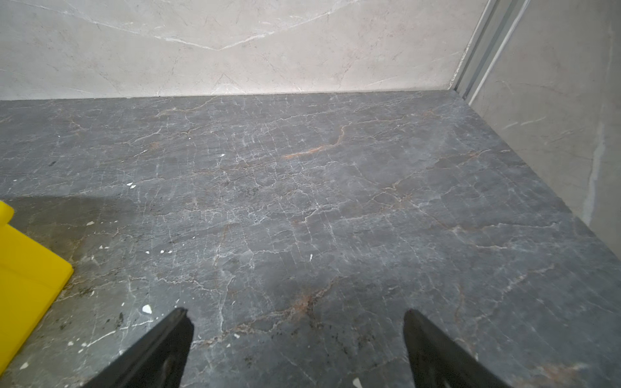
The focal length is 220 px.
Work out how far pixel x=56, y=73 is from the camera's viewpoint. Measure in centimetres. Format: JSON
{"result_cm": 40}
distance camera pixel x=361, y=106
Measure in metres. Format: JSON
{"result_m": 0.36}
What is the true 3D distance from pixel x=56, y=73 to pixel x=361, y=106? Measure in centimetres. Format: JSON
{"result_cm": 56}
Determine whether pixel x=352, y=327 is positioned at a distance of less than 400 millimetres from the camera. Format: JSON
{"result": true}
